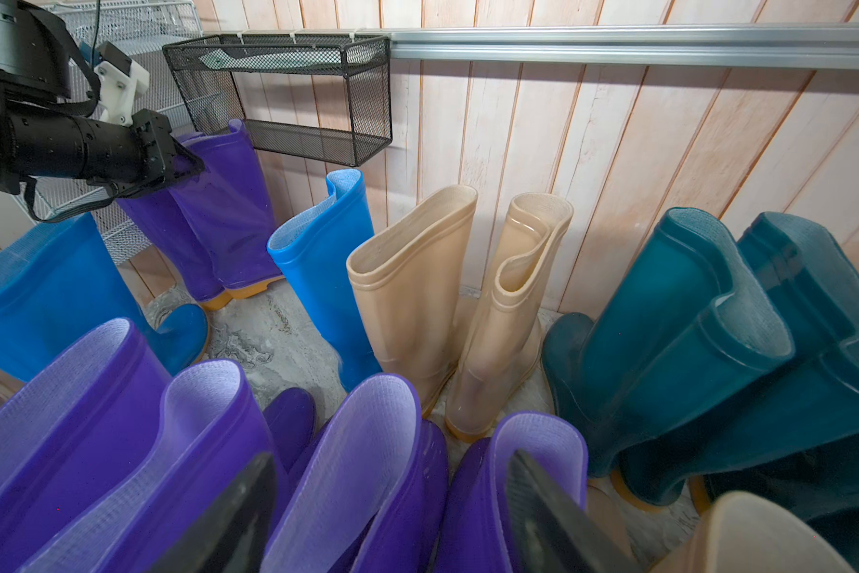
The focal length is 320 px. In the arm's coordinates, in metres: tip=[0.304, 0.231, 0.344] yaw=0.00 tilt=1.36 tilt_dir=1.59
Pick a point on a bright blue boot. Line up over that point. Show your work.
Bright blue boot: at (50, 287)
Going straight down, the gripper lands at: (405, 542)
Error right in the image ≈ -0.343 m
Error up in the image ≈ 0.196 m
Image right, in the arm's axes = (cos(yaw), sin(yaw)) = (cos(0.00), sin(0.00)) = (1.000, 0.000)
Image up, in the arm's axes = (-sin(yaw), cos(yaw)) = (0.000, 1.000)
Move = error right * image right + error up * image up = -0.343 * (1.000, 0.000) + 0.196 * (0.000, 1.000) = (-0.343, 0.196) m
Goal = tip + move = (0.304, 0.231) + (-0.343, 0.196) = (-0.039, 0.427) m
Distance to move = sqrt((-0.343)^2 + 0.196^2) = 0.395 m
Lined up before moving (within 0.02 m)? 0.395 >= 0.02, so no
